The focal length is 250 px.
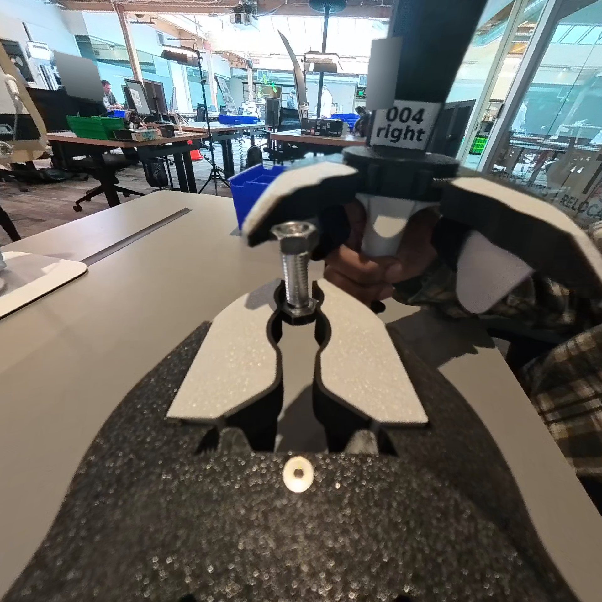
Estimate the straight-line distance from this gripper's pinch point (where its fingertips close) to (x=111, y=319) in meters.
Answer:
0.27

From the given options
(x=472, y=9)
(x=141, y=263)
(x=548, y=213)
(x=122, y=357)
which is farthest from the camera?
(x=141, y=263)

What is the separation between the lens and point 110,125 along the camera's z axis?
1.86 metres

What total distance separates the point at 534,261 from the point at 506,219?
21 mm

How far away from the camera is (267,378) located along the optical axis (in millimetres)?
73

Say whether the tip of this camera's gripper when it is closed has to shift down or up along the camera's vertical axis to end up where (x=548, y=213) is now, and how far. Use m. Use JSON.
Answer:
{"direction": "up", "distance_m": 0.024}

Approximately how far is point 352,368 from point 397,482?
0.03m

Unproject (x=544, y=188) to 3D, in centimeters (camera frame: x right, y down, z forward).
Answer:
(267.2, -123.9, 277.6)

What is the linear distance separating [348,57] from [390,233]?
675.6cm

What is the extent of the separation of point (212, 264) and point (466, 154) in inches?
206.32

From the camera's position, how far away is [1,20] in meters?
4.31

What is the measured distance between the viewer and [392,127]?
17.1cm

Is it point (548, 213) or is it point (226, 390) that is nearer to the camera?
point (226, 390)

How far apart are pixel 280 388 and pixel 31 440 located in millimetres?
237

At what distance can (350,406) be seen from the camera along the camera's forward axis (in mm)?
67

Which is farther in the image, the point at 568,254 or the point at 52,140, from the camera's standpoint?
the point at 52,140

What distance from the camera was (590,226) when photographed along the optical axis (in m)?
0.28

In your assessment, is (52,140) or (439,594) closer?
(439,594)

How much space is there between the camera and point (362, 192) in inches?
6.32

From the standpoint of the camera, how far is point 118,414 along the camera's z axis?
63 mm

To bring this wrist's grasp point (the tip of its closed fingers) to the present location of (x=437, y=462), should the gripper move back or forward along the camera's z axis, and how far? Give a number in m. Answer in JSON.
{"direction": "back", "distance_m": 0.088}

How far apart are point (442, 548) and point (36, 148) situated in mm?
523

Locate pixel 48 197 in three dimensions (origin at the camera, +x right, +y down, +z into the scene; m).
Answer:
(-2.907, -1.194, 2.911)

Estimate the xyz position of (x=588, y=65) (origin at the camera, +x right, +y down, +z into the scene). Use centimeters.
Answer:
(298.2, -244.4, 262.4)

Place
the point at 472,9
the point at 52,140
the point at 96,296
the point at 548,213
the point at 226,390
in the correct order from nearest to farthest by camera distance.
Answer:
the point at 226,390 → the point at 548,213 → the point at 472,9 → the point at 96,296 → the point at 52,140

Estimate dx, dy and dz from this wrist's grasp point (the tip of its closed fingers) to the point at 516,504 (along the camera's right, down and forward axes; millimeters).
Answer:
(43, 50, -94)

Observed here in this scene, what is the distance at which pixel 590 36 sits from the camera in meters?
2.59
